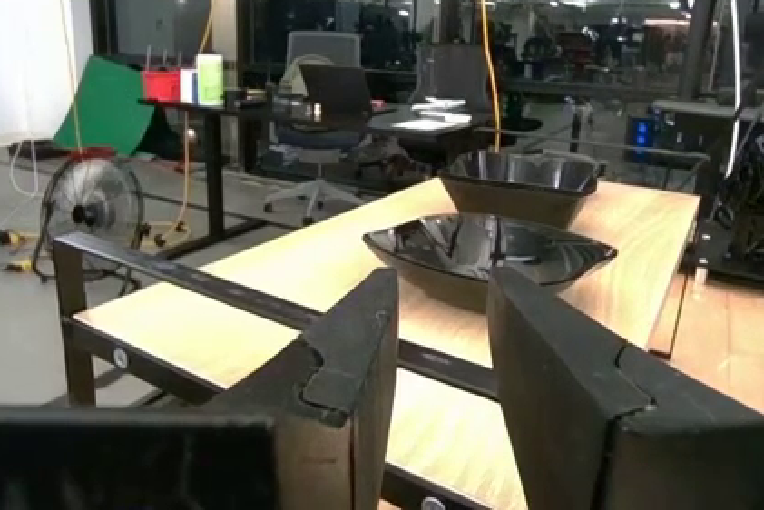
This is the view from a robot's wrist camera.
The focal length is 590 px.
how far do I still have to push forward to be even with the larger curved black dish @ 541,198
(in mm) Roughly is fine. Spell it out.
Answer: Two hundred fifteen millimetres.
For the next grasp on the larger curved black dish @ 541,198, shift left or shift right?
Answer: Right.
